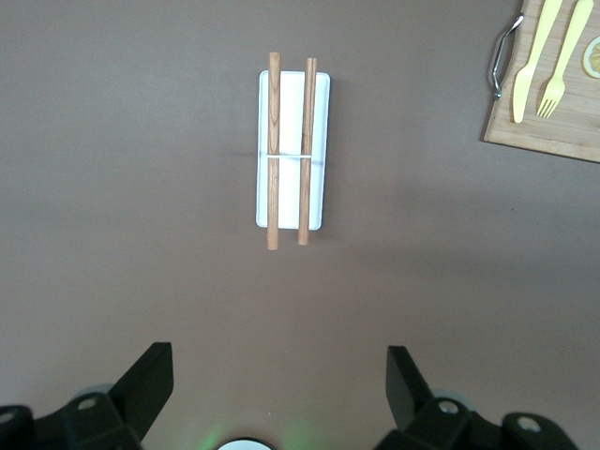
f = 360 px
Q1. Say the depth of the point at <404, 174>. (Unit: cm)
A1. Around 58.0 centimetres

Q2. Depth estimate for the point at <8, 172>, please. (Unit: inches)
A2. Around 23.5 inches

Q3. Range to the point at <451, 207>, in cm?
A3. Around 58.9 centimetres

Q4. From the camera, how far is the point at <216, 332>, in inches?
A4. Around 25.7 inches

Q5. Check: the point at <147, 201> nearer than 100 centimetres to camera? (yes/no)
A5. Yes

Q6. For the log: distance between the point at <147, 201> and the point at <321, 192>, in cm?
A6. Around 28.8 centimetres

